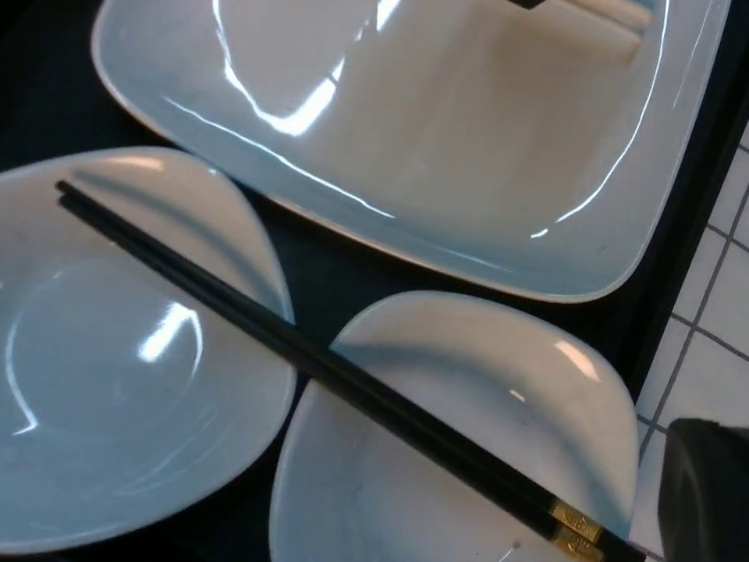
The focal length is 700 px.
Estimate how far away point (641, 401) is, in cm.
29.9
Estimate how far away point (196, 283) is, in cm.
24.6
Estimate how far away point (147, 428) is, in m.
0.250
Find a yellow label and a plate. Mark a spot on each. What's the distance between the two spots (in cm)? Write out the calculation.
Yellow label: pixel (566, 513), depth ≈ 23.4 cm
Plate: pixel (122, 399), depth ≈ 25.2 cm
Gap across the image ≈ 15.9 cm
Depth gap = 25.2 - 23.4 = 1.8 cm
Straight-line distance = √(gap across the image² + depth gap²) = √(15.9² + 1.8²) = 16.0 cm
